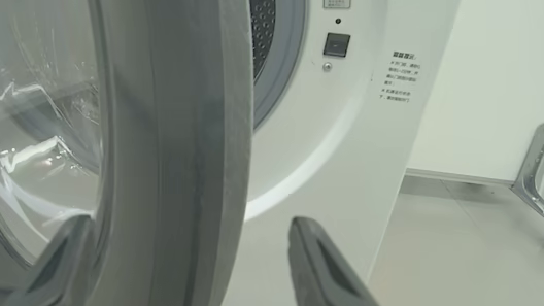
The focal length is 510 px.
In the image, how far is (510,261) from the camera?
1.109 m

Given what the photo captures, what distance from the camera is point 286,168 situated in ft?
1.756

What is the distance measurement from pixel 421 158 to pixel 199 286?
1.160m

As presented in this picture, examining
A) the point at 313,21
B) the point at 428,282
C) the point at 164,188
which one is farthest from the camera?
the point at 428,282

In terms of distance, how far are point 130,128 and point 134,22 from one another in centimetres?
3.1

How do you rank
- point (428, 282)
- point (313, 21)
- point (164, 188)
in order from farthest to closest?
point (428, 282) > point (313, 21) > point (164, 188)

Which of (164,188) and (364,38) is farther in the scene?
(364,38)

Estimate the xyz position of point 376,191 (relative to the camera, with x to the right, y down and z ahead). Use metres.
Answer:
(0.102, 0.039, 0.539)

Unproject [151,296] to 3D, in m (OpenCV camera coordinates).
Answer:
(-0.040, 0.047, 0.163)

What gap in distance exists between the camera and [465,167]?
1287 mm

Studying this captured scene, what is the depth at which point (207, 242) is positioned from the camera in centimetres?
15.4

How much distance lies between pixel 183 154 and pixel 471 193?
4.432ft

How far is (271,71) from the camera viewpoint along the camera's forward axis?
49.7 centimetres

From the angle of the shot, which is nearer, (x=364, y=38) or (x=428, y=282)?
(x=364, y=38)

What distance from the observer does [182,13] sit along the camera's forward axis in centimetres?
12.7

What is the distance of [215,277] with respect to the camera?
6.45 inches

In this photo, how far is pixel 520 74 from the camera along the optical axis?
1202mm

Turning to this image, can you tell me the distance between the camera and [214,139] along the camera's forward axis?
0.141 metres

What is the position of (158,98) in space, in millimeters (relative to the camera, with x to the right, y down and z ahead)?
(-31, -15, 134)

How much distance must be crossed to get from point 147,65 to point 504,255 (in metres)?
1.139

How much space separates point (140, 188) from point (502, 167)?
4.212 ft

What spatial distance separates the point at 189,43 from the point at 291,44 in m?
0.366
